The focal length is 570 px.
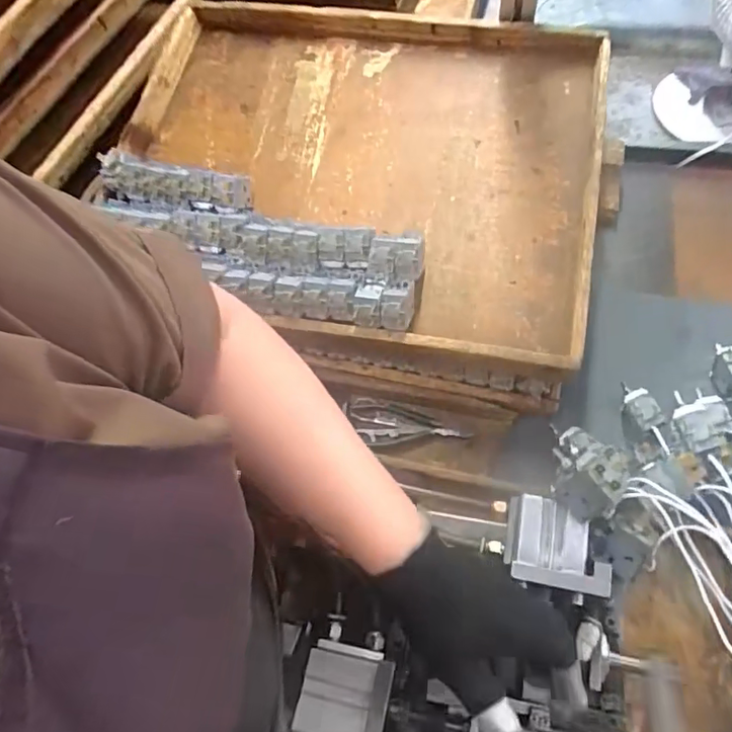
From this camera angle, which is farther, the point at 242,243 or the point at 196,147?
the point at 196,147

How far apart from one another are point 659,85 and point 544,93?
32.6 centimetres

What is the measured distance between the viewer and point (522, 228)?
55.5cm

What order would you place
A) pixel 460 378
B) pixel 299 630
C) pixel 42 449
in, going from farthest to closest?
pixel 460 378
pixel 299 630
pixel 42 449

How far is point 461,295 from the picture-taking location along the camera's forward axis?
53.9cm

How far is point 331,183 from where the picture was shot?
1.969 feet

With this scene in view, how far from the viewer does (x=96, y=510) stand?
21.9 centimetres

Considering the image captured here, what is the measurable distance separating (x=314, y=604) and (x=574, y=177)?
1.583 ft

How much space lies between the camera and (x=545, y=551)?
0.416 metres

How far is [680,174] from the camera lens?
0.693m

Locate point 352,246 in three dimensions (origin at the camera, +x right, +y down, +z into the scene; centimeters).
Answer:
(-1.0, -11.1, 51.8)

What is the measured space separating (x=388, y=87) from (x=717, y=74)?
45.8cm

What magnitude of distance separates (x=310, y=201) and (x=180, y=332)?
0.330 m

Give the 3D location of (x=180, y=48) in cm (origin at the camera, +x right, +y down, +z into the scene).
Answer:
(-22.4, -38.9, 69.6)

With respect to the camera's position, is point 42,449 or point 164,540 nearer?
point 42,449

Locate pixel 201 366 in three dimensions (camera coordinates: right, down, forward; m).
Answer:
(-0.091, -0.001, 0.330)

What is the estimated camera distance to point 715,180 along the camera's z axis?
68.4 cm

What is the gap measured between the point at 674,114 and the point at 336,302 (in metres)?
0.616

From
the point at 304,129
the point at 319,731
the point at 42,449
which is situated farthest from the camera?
the point at 304,129

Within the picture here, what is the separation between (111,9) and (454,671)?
31.43 inches

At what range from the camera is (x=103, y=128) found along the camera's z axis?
72.1cm

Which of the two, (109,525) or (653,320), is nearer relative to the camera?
(109,525)

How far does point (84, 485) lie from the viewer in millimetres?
217
